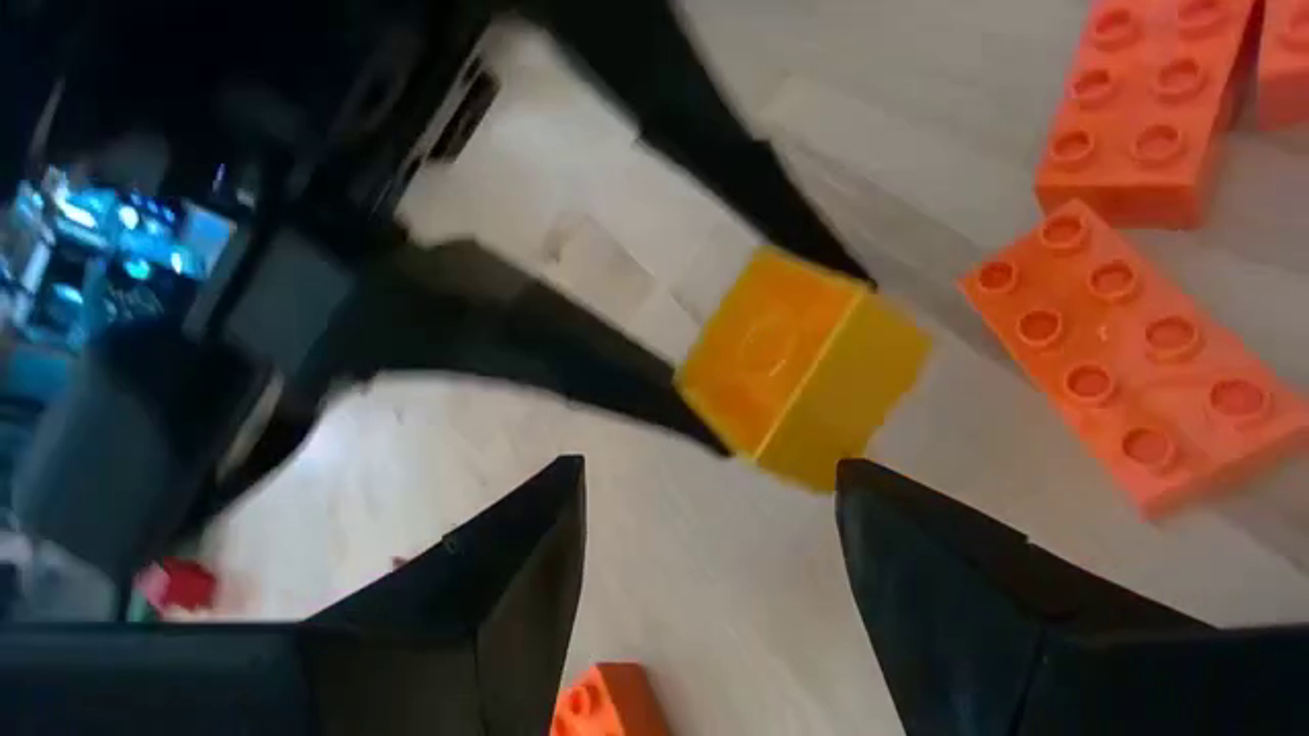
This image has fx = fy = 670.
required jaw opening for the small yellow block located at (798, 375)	34 mm
